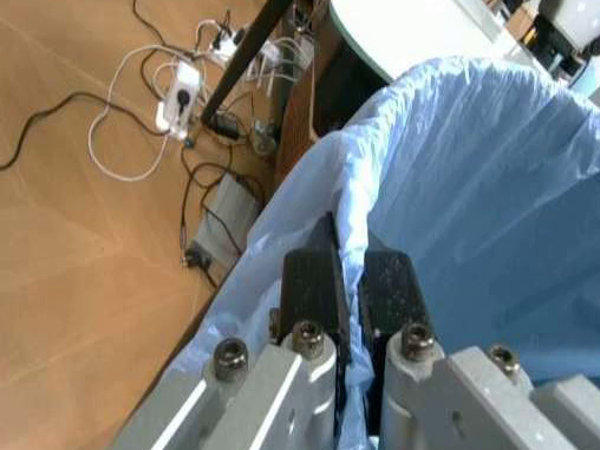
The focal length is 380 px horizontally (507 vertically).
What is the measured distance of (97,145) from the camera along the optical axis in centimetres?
103.8

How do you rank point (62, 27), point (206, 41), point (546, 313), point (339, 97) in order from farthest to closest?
point (206, 41)
point (62, 27)
point (339, 97)
point (546, 313)

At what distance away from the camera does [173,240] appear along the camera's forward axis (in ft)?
3.413

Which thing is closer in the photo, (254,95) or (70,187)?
(70,187)

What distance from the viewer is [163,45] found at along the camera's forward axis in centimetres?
138.9

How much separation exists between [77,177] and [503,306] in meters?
1.006

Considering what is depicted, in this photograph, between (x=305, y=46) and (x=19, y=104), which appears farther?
(x=305, y=46)

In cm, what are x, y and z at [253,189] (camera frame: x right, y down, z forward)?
(-15.6, -9.0, 130.9)

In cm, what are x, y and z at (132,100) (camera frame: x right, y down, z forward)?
(-51.0, -28.4, 118.5)

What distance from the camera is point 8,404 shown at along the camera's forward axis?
68.4 centimetres

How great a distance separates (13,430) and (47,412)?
2.08 inches

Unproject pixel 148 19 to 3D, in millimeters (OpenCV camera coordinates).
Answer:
(-548, -558, 1404)

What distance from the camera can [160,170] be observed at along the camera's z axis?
112.6 cm

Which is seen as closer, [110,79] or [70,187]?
[70,187]

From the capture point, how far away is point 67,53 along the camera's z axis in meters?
1.118

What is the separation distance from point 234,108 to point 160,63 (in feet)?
0.916

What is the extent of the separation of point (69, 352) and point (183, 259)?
1.074ft

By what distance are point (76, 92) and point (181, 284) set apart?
1.663ft

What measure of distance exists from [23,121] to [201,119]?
44.4 centimetres

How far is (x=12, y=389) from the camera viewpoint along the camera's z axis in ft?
2.284

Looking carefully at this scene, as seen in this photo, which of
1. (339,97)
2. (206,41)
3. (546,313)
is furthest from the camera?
(206,41)

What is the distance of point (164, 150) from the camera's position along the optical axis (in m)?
1.169

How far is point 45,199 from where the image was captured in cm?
89.0
